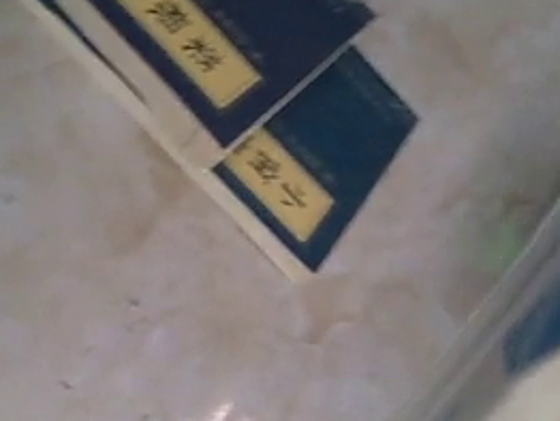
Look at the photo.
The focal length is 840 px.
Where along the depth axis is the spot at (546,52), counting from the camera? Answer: 56.3 cm.
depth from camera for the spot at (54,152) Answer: 35.5 cm.
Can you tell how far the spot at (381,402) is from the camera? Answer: 41.5 cm.
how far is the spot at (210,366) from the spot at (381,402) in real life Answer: 9.7 cm.
